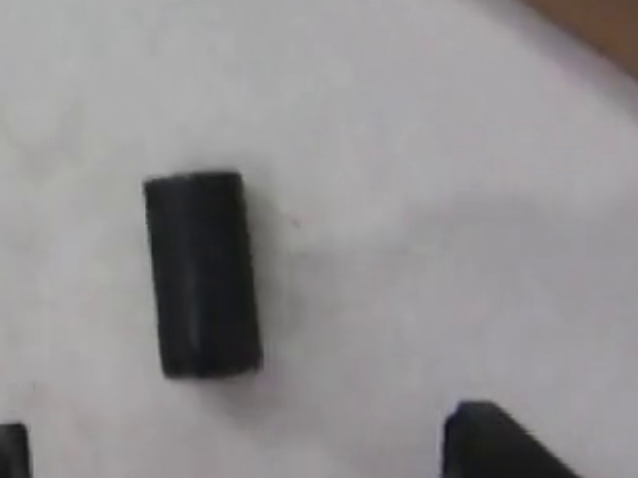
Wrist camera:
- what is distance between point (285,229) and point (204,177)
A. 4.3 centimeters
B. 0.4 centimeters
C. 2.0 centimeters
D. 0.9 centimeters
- C
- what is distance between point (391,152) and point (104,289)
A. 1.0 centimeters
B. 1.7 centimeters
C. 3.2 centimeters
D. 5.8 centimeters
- D
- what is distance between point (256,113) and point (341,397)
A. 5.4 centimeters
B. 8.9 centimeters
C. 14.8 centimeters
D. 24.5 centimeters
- A
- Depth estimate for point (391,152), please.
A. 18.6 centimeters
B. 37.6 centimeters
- A
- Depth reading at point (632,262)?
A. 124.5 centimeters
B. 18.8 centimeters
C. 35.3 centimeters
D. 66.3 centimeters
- B
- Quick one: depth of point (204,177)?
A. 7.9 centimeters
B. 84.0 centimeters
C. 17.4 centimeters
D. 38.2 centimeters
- C
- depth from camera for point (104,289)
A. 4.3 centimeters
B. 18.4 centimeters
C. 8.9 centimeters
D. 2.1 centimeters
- B
